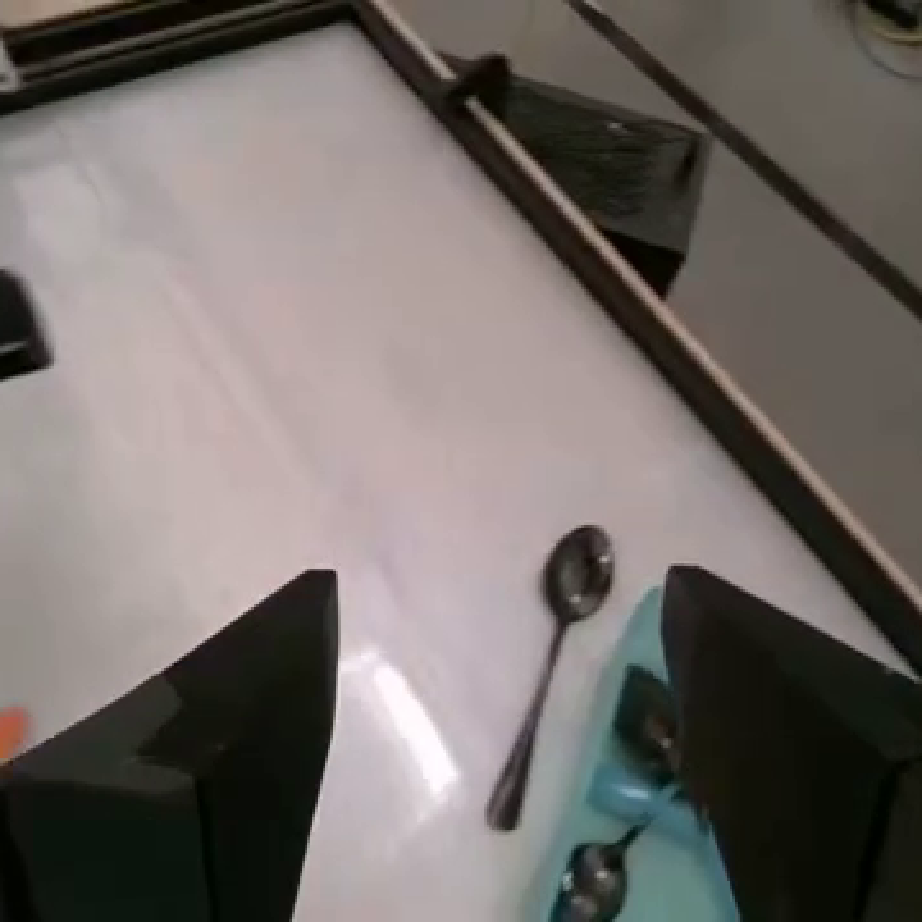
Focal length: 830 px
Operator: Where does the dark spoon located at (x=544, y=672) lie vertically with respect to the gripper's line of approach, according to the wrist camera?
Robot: 20.7 centimeters down.
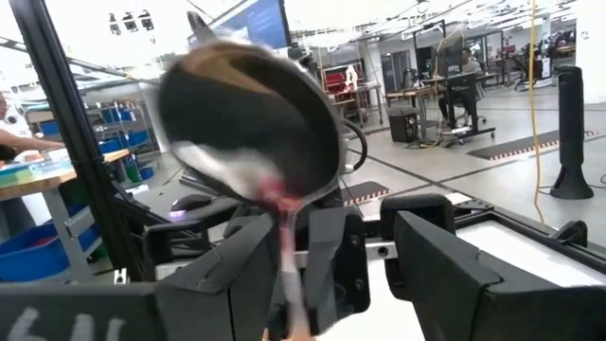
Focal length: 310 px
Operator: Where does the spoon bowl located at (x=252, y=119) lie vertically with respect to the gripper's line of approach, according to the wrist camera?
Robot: 4.0 centimeters up.
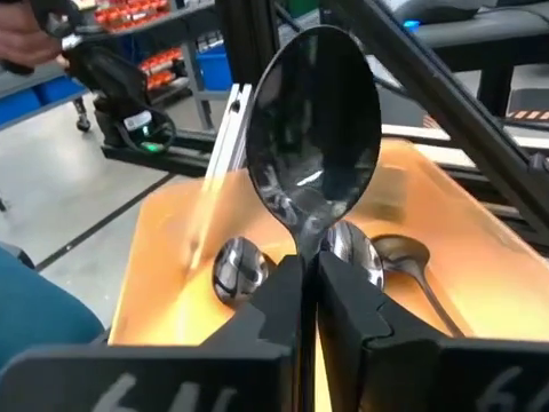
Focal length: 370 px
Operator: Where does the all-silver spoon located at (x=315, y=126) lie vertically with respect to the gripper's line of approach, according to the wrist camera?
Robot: 3.9 centimeters up.
